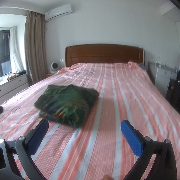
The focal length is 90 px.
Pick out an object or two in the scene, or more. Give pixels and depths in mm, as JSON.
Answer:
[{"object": "folded garment", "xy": [68, 104], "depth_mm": 380}]

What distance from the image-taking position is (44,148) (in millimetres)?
244

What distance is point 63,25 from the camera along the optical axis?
67.33 inches

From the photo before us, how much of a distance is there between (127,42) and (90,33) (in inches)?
33.57

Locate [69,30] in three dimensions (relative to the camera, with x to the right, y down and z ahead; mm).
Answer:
(-485, -1518, 1742)

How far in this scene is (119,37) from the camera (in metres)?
1.579

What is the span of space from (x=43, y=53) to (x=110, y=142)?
2524 mm

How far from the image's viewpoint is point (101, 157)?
235 millimetres

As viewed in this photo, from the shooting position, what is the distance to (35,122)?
0.365 metres

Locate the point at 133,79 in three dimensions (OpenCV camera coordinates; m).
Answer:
(0.629, -0.157, 1.116)

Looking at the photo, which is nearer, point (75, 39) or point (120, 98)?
point (120, 98)

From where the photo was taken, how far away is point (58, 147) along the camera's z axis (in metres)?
0.261

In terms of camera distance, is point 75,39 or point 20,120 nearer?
point 20,120

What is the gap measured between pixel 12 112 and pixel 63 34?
7.045 feet

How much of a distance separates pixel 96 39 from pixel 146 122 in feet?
6.233

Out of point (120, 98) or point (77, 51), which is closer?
point (120, 98)

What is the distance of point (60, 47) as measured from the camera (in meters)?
1.944

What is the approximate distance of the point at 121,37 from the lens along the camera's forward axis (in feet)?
5.124
